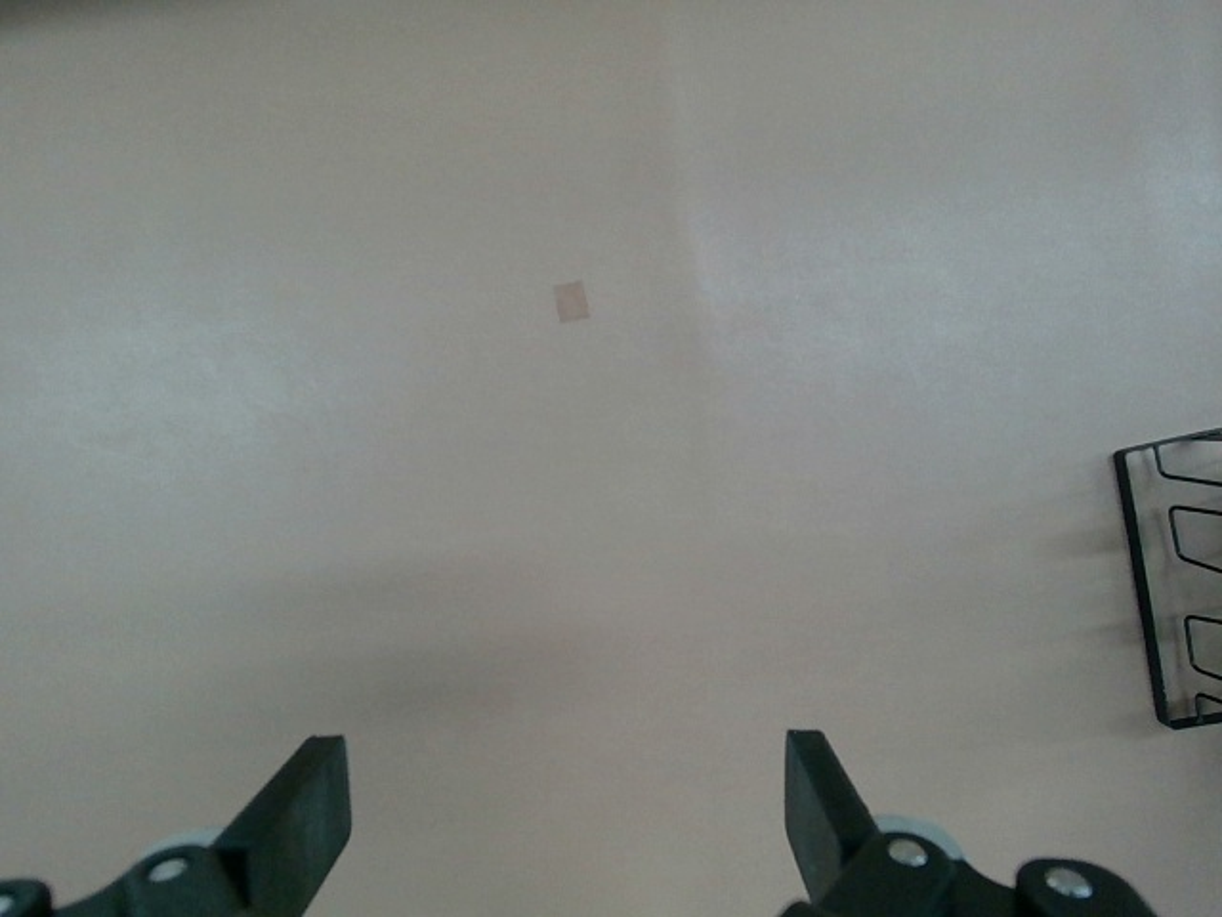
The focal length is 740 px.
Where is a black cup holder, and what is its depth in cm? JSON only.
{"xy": [1177, 583], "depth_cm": 57.9}
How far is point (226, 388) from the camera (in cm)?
59.0
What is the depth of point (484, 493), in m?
0.590
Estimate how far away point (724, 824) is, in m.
0.601
